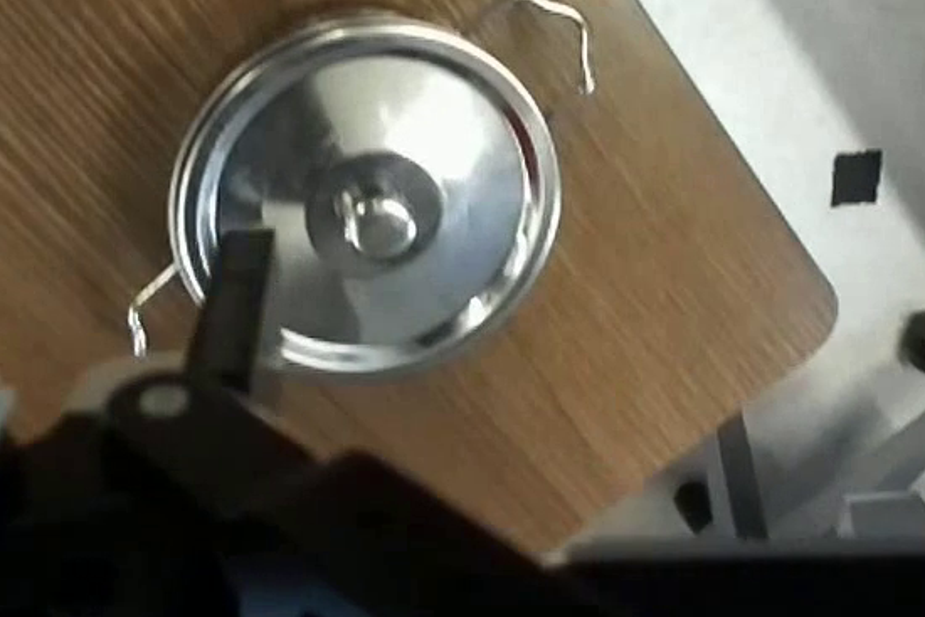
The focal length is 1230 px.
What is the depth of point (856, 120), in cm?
125.1
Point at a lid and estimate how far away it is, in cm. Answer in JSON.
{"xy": [369, 140], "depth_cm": 31.5}
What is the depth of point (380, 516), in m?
0.093
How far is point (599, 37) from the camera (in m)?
0.349
